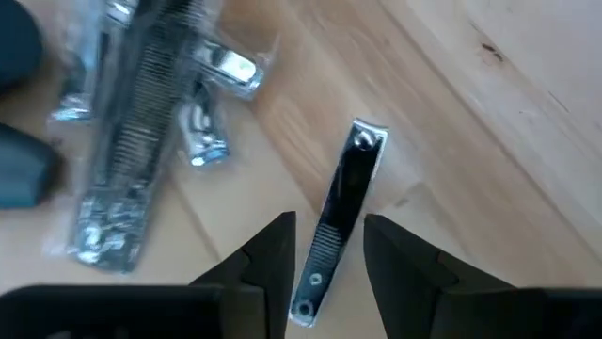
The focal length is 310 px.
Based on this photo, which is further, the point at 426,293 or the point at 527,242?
the point at 527,242

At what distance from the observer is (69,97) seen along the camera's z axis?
0.135 m

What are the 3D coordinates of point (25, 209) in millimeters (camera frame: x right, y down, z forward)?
(-127, 18, 141)

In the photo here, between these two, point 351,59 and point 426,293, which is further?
point 351,59

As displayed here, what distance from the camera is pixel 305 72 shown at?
0.139 meters

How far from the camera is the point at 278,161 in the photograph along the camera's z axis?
0.133 meters

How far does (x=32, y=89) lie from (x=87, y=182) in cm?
6.6

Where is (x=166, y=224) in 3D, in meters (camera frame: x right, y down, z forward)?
(-0.058, 0.023, 0.133)

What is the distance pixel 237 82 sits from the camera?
0.408ft

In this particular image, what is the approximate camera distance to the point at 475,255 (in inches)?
4.66

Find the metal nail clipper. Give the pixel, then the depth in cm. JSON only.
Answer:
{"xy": [340, 212], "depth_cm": 11.8}

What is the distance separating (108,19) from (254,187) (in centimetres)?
10.5

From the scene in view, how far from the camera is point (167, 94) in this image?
0.124 metres

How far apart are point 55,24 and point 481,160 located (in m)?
0.215

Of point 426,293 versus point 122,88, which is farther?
point 122,88

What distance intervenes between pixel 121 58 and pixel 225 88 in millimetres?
46

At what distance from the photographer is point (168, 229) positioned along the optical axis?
13.2cm

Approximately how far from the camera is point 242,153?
5.31 inches
